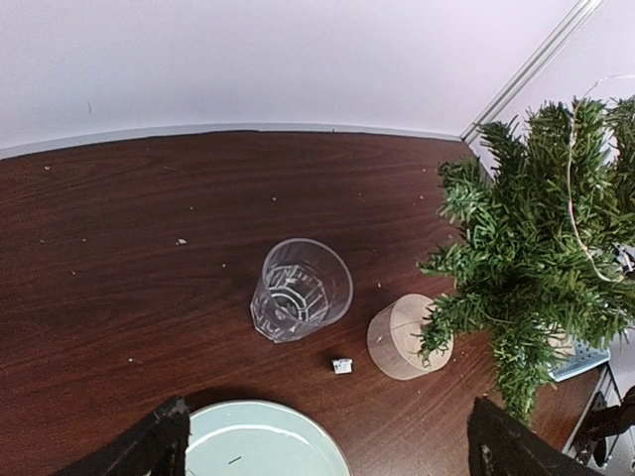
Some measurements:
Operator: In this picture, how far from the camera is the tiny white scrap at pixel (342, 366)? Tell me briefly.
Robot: Looking through the camera, the tiny white scrap at pixel (342, 366) is about 32.7 cm away.
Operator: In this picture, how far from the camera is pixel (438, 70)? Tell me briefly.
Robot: Looking through the camera, pixel (438, 70) is about 58.3 cm away.
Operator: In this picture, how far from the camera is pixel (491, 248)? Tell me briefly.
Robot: Looking through the camera, pixel (491, 248) is about 22.2 cm away.
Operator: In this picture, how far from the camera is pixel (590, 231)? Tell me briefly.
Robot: Looking through the camera, pixel (590, 231) is about 15.3 cm away.
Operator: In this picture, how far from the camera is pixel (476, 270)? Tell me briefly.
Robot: Looking through the camera, pixel (476, 270) is about 22.5 cm away.
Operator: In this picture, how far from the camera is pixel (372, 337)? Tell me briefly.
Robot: Looking through the camera, pixel (372, 337) is about 37.2 cm away.
